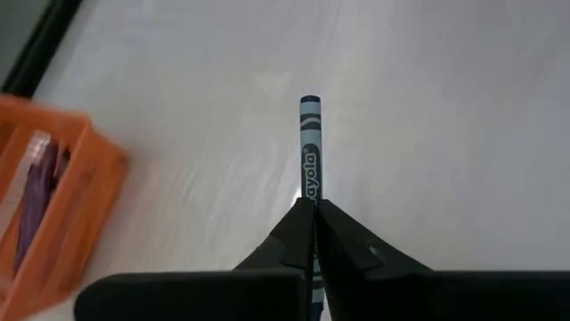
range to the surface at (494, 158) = 179 mm
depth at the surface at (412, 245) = 173 mm
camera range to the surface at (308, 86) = 218 mm
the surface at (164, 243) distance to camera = 203 mm
